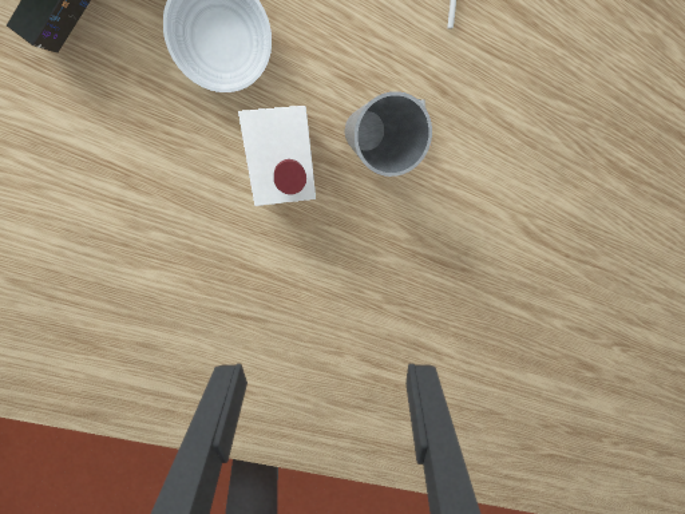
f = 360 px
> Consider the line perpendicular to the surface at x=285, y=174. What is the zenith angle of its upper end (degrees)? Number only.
0
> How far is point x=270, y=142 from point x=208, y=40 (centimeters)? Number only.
11.9
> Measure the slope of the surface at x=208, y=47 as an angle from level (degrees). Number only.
0
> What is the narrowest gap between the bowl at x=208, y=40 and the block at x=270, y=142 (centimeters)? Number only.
1.9
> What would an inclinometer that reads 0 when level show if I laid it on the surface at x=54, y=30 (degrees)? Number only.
90
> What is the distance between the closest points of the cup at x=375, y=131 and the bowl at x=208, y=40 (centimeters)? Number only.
9.3
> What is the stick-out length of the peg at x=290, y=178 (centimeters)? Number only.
2.0
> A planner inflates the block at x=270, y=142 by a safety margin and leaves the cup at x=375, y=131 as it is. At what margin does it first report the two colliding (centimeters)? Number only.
3.8
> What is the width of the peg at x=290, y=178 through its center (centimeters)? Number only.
3.0
